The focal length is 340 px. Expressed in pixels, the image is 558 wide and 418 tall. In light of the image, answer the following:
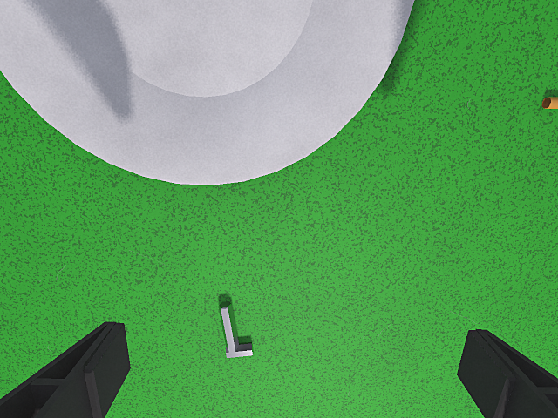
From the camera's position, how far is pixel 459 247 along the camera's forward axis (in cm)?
17.8

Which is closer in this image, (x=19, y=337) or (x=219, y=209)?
(x=219, y=209)

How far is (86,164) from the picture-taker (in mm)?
156

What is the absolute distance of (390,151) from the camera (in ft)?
0.521

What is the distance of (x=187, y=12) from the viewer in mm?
133

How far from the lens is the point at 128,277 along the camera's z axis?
0.580 feet

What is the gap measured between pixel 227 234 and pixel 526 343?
0.190 meters

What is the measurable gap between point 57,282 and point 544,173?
254 millimetres

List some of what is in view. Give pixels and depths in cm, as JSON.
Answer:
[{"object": "hex key", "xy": [232, 333], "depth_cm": 18.4}]

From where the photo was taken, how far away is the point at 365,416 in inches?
8.60

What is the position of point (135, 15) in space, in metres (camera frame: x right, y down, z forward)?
(-0.056, -0.076, 0.132)

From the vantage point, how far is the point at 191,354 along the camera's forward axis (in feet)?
0.643

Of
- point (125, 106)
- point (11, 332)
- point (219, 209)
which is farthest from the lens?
point (11, 332)

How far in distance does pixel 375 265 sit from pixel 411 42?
108 millimetres

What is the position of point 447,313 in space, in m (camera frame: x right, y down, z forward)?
(0.097, 0.060, 0.193)

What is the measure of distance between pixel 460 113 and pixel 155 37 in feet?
0.448

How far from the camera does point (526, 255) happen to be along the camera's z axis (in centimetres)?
18.1
